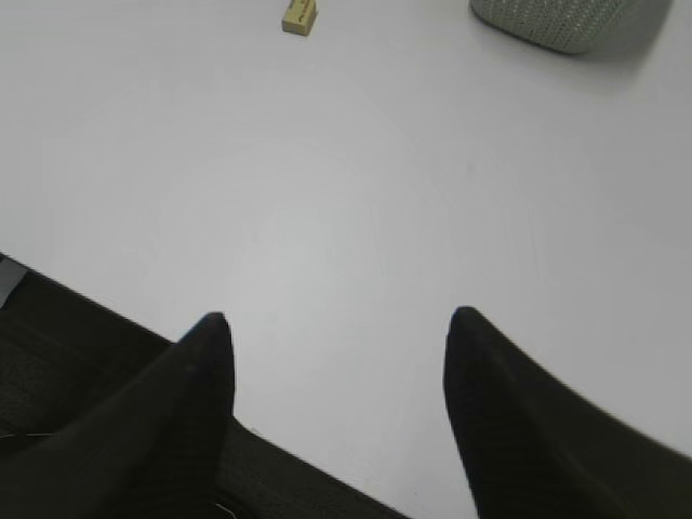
the eraser at pixel (x=298, y=22) distance from fingertips (m)	0.377
